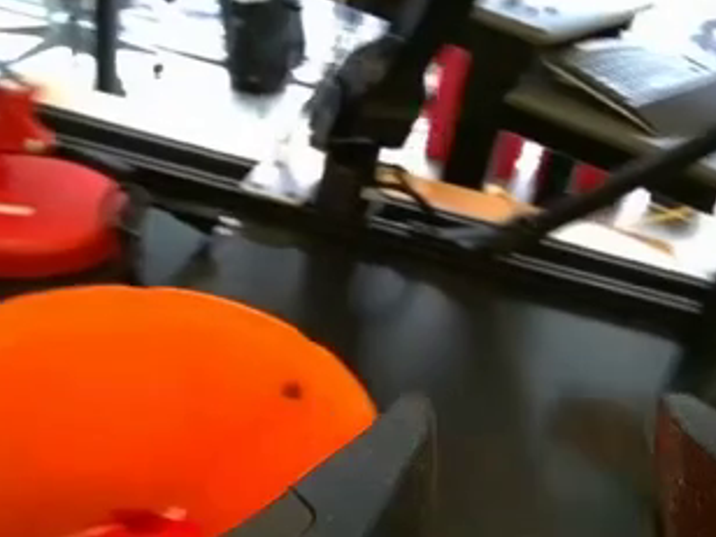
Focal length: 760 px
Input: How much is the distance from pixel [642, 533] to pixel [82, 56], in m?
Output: approx. 2.993 m
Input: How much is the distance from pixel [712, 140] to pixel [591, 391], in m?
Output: approx. 0.226 m
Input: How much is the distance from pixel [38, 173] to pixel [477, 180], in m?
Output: approx. 0.589 m
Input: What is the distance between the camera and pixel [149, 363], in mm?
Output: approx. 340 mm
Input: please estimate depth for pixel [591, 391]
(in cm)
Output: approx. 55.2 cm
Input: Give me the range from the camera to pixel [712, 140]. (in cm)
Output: approx. 57.8 cm
